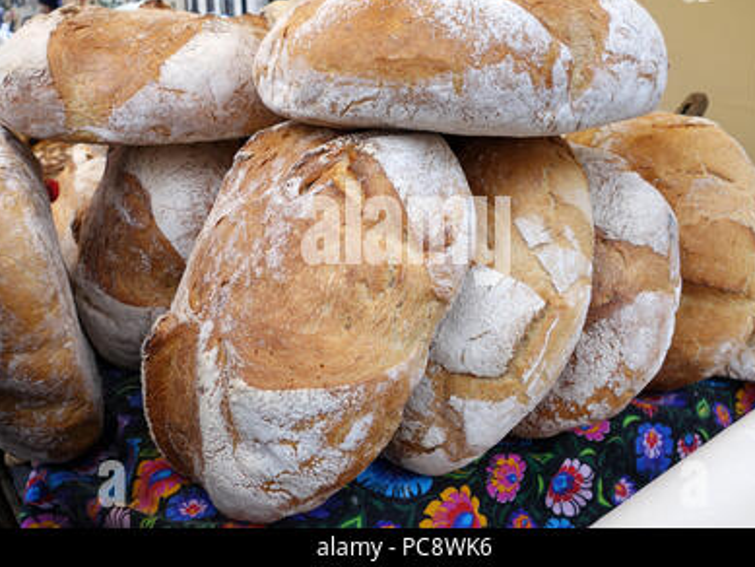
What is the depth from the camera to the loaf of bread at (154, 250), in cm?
110.4
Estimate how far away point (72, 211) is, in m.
1.44
